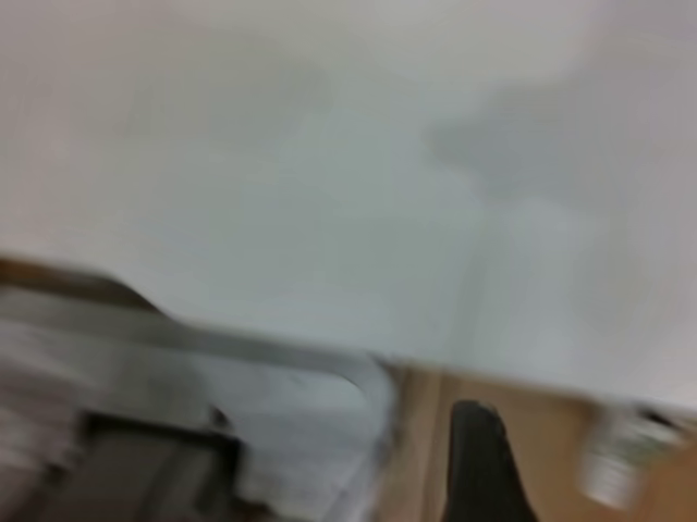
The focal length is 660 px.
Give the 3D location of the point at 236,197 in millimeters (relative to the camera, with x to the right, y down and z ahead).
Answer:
(-60, -40, 376)

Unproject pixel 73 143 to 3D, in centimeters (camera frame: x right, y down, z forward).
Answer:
(-15.2, -7.0, 37.6)

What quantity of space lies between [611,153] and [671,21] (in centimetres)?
6.5

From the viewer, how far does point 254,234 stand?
0.384 m

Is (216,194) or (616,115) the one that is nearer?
(616,115)

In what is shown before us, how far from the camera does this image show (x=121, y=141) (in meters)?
0.372

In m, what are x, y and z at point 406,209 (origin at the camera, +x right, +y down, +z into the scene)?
(0.035, -0.032, 0.364)

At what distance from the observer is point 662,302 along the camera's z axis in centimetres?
36.7

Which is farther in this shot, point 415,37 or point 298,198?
point 298,198

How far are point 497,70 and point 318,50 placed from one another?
0.089 meters

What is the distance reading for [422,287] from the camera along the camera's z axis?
384mm

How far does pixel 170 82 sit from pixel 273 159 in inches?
2.63

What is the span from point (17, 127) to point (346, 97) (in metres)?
0.189

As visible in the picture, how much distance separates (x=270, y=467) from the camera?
768mm

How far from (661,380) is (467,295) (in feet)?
0.406

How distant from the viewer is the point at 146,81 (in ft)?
1.162

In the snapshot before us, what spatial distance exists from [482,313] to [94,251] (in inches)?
9.31

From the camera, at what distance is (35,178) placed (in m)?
0.390

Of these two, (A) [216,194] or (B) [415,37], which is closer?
(B) [415,37]

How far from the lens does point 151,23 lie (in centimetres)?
34.1

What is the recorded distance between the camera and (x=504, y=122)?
335 millimetres
